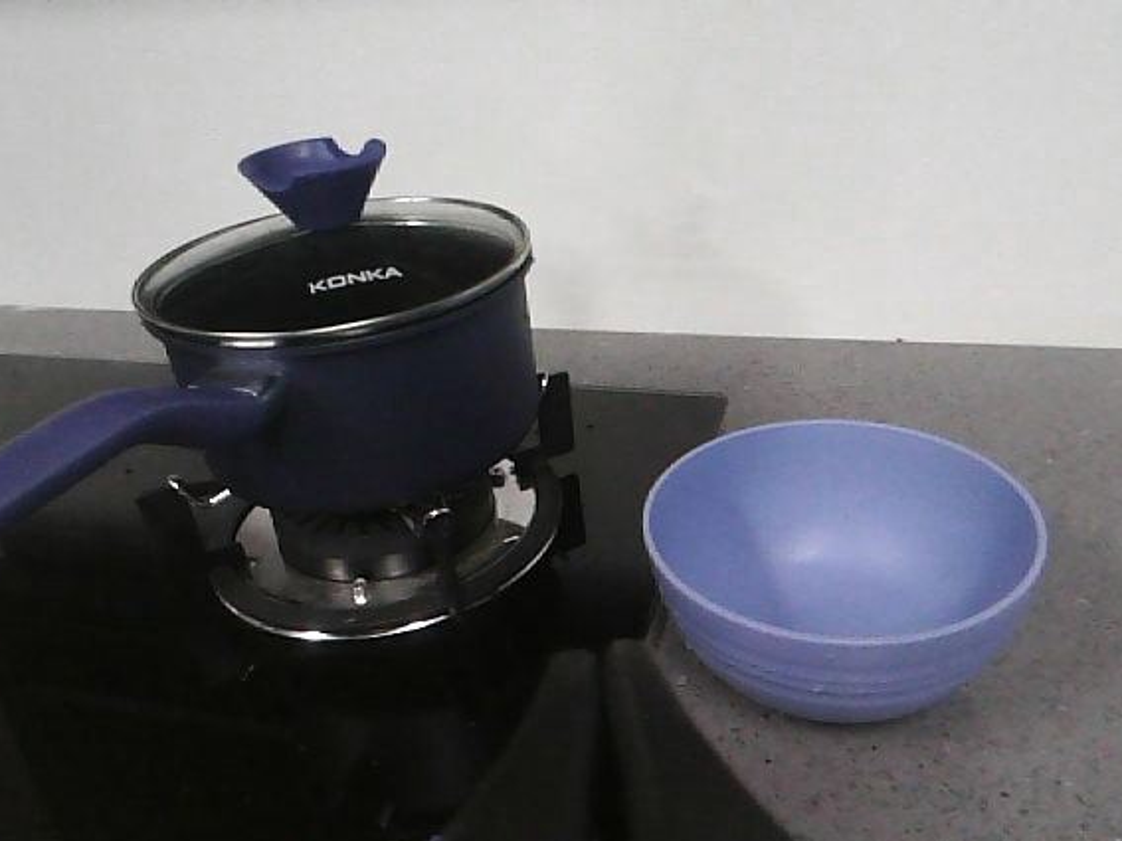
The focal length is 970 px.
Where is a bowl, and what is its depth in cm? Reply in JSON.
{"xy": [849, 564], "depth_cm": 43.6}
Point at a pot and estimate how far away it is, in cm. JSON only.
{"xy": [353, 361], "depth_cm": 37.4}
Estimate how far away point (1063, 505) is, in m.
0.490
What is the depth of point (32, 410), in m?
0.670
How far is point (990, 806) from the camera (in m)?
0.340
